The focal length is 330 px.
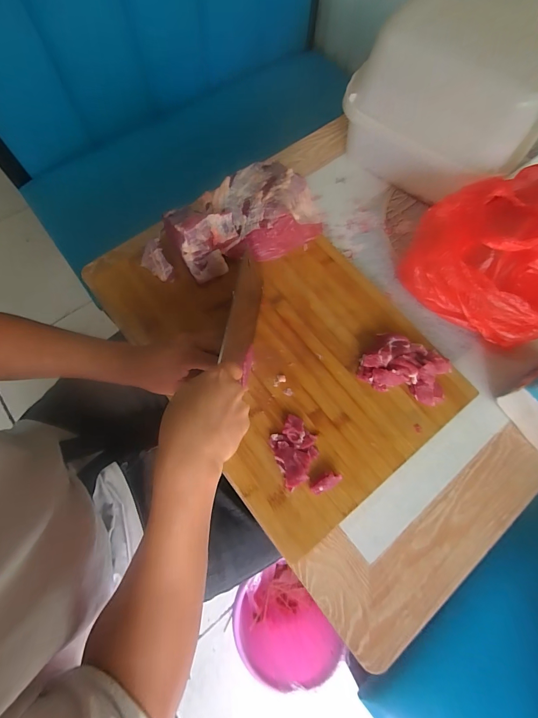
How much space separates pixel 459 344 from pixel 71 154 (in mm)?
1359

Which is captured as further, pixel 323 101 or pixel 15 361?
pixel 323 101

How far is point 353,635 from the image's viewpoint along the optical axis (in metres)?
0.410

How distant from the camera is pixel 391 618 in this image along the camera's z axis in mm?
423

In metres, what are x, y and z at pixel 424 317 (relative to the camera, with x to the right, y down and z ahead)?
(0.258, -0.071, 0.557)

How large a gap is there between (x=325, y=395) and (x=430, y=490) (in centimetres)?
19.1

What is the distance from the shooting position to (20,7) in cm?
85.4

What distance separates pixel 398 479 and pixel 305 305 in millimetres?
281

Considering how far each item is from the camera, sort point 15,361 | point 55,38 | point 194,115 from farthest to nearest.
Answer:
point 194,115 → point 55,38 → point 15,361

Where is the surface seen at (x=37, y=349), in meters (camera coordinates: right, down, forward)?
(-0.276, -0.013, 0.390)

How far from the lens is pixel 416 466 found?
47.4 cm

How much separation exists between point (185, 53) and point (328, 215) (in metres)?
0.969

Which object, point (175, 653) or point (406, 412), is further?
point (406, 412)

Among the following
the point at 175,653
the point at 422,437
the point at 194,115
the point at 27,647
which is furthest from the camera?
the point at 194,115

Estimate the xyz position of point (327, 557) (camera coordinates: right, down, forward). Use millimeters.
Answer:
(76, 254, 436)

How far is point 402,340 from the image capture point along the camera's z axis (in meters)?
0.470

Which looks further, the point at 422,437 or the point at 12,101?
the point at 12,101

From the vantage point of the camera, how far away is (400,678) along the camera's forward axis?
754 millimetres

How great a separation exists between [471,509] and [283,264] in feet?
1.442

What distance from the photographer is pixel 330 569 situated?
43.4cm

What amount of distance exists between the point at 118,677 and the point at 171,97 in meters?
1.489

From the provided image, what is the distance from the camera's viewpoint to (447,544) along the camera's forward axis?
0.446 m

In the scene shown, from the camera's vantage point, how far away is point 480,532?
17.81 inches
